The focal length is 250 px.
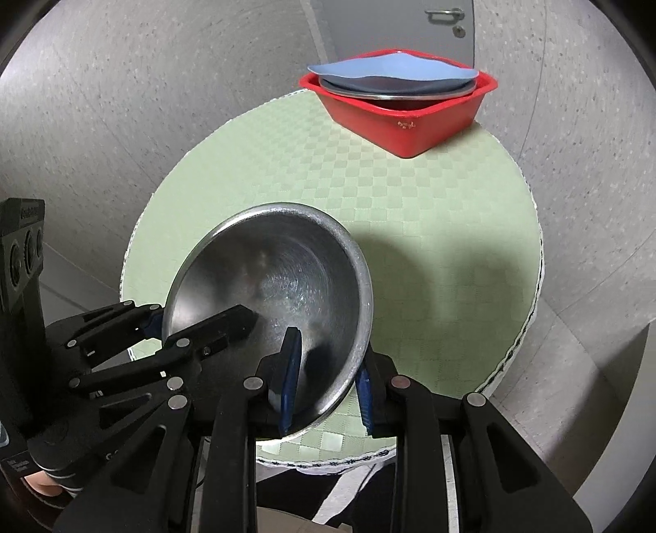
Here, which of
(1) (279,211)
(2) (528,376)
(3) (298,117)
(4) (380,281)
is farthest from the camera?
(2) (528,376)

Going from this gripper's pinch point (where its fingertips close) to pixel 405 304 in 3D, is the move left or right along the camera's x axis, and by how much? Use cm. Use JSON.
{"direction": "right", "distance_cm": 5.8}

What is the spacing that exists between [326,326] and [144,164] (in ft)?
4.057

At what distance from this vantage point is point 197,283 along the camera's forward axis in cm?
14.0

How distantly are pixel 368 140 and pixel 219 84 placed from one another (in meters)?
1.023

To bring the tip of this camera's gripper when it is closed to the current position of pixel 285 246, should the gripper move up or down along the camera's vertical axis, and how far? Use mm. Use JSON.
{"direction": "up", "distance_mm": 50}

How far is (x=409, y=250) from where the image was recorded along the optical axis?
19.1 cm

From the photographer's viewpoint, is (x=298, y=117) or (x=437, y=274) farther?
(x=298, y=117)

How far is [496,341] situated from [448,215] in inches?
4.36

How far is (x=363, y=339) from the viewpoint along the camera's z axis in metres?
0.095

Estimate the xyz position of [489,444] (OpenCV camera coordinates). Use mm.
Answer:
(44, 46, 45)

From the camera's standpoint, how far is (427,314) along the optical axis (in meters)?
0.165

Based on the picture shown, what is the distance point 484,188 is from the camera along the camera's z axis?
199 millimetres

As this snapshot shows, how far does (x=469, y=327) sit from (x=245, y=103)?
127.6 centimetres

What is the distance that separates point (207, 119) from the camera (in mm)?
931

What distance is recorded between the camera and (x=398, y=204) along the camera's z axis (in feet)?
0.696

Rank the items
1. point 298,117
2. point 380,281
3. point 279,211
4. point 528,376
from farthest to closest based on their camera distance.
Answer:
point 528,376
point 298,117
point 380,281
point 279,211

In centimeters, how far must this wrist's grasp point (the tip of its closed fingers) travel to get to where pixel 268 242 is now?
6.3

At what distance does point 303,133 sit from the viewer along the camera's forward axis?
0.990ft

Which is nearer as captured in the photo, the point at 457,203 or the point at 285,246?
the point at 285,246

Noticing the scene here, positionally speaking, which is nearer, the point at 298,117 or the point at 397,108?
the point at 397,108

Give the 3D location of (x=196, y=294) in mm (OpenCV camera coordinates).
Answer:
(-75, 14, 140)

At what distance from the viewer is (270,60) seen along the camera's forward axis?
2.933 ft

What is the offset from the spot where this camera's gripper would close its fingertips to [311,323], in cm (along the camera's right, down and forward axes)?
(-0.7, -0.9, 0.4)

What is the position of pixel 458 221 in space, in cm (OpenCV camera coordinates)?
(11.5, -4.1, 19.1)

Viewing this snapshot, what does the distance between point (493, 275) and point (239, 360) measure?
187mm

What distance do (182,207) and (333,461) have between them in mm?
328
